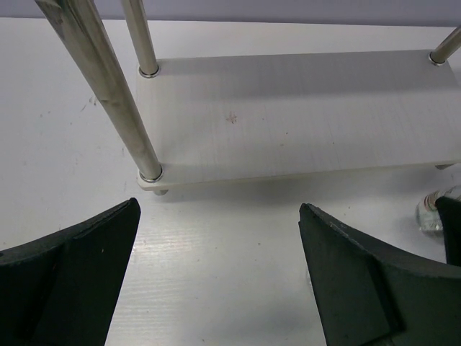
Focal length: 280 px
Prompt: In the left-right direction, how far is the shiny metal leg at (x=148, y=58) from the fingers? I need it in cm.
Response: left: 10.7 centimetres

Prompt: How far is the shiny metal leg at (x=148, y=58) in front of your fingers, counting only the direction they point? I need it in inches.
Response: ~10.9 inches

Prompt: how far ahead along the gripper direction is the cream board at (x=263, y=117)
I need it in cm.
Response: ~23.4 centimetres

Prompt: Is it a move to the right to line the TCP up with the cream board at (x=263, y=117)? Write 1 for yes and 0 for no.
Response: 1

